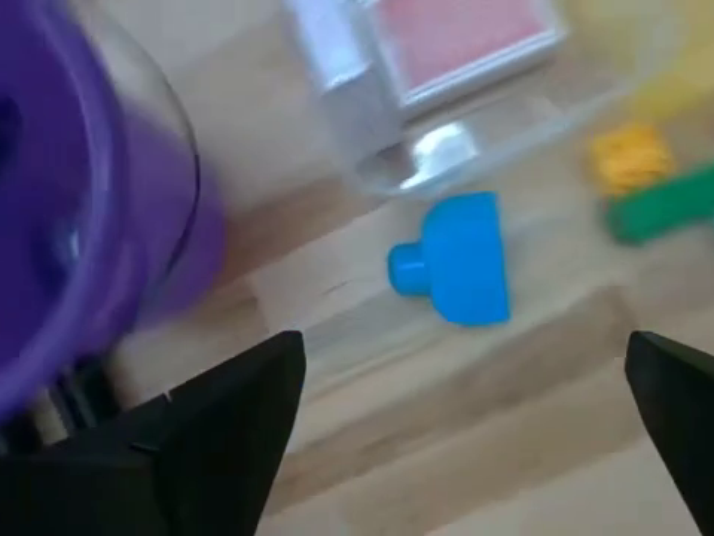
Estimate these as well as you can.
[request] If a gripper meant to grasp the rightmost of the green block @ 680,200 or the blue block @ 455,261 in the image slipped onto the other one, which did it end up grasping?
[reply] the blue block
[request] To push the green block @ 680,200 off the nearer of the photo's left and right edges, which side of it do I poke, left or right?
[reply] left
